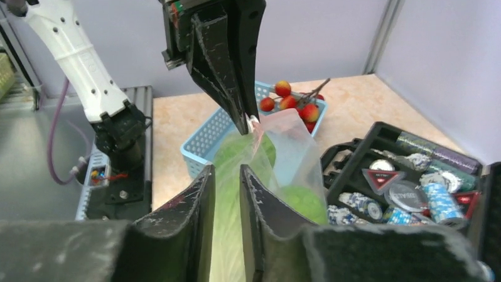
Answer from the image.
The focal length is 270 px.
How far does the hand need to go straight ahead to be even with the green leafy ball at pixel x=298, y=196? -> Approx. 1.5 inches
Does the green leafy ball at pixel x=298, y=196 appear on the right-hand side relative to the gripper? -> Yes
